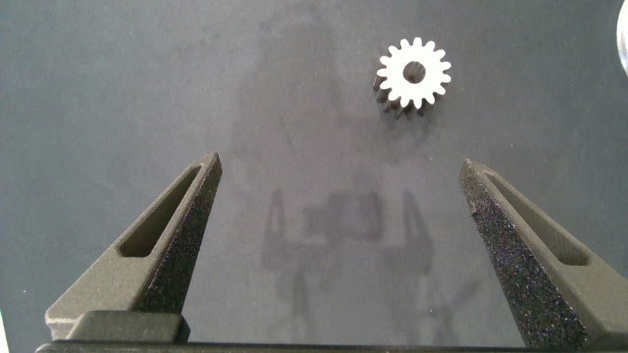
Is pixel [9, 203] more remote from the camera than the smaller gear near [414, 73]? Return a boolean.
true
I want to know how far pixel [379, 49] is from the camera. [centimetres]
It's 25.5 centimetres away.
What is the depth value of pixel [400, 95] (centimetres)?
I'd estimate 22.1 centimetres.
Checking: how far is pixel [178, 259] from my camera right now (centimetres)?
Looks like 8.6 centimetres.
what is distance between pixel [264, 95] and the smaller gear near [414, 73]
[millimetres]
~119 millimetres
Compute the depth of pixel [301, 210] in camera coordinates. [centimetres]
The camera is 25.6 centimetres from pixel [301, 210].
